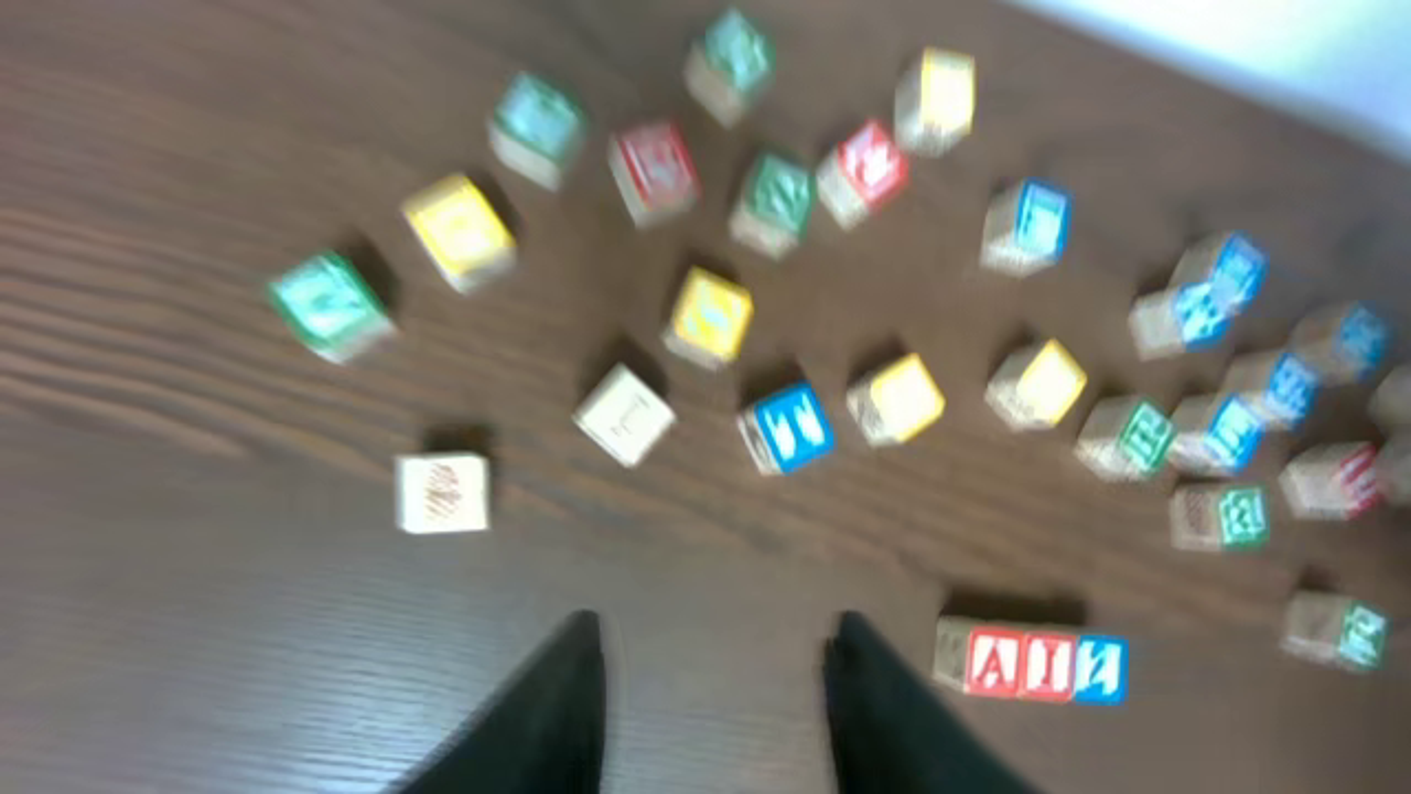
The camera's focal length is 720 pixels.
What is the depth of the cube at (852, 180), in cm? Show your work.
Actual span ~ 4.5 cm
Opposite edges: (822, 203), (896, 147)
Span in the image = sqrt((896 - 822)**2 + (203 - 147)**2) = 93 px
Depth = focal length * actual span / span in the image = 720 * 4.5 / 93 = 34.8 cm
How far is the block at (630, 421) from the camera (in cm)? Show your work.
Actual span ~ 3.3 cm
Opposite edges: (596, 391), (653, 442)
Span in the image = sqrt((653 - 596)**2 + (442 - 391)**2) = 76 px
Depth = focal length * actual span / span in the image = 720 * 3.3 / 76 = 31.3 cm
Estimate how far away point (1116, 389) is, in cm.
41.2
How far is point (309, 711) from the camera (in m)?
0.292
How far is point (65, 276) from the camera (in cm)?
28.8
